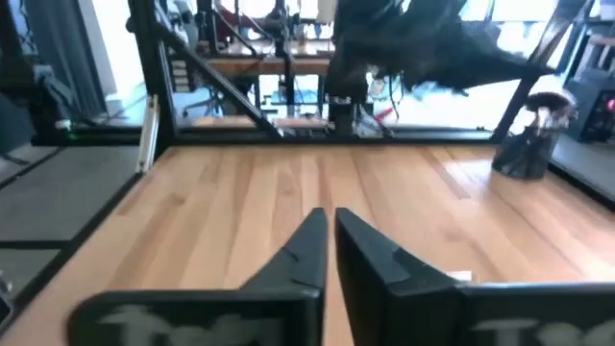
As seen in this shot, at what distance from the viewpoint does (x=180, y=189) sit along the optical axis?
19.47 inches

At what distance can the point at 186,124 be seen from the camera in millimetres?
681

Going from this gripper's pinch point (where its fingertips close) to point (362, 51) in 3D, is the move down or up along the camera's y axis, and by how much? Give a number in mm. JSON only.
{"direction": "up", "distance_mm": 147}

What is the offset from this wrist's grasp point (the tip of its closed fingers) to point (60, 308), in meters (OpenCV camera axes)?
(-0.249, 0.115, 0.192)

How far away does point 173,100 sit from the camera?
0.606m

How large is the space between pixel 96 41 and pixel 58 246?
334.9 centimetres

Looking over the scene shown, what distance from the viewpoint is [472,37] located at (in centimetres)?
26.6

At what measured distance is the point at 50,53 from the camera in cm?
253.5

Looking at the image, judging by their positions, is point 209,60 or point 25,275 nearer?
point 25,275

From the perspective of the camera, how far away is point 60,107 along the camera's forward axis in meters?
0.637

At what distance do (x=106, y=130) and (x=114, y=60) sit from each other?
10.352ft

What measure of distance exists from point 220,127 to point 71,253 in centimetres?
37.7

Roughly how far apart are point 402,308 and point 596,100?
11.721 ft

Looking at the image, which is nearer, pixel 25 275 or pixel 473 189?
pixel 25 275

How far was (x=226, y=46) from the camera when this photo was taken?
5.690ft

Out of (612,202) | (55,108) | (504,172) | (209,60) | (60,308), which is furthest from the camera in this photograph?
(209,60)

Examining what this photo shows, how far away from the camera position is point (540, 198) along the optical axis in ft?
1.580

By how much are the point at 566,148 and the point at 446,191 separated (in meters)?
2.909

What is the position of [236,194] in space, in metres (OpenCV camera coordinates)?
(-0.106, 0.036, 0.485)

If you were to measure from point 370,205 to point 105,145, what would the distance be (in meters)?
0.546

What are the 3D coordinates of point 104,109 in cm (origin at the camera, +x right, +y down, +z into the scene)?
(-203.4, -63.1, 313.4)

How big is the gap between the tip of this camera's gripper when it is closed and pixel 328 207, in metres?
0.351

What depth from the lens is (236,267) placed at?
351mm

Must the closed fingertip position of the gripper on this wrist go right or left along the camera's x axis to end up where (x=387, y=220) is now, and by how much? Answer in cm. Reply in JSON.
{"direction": "right", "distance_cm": 10.2}

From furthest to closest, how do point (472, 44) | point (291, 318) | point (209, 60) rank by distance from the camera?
point (209, 60) → point (472, 44) → point (291, 318)

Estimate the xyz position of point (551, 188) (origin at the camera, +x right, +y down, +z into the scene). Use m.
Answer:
(0.402, 0.028, 0.508)

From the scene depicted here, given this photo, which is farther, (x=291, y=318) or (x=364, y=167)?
(x=364, y=167)
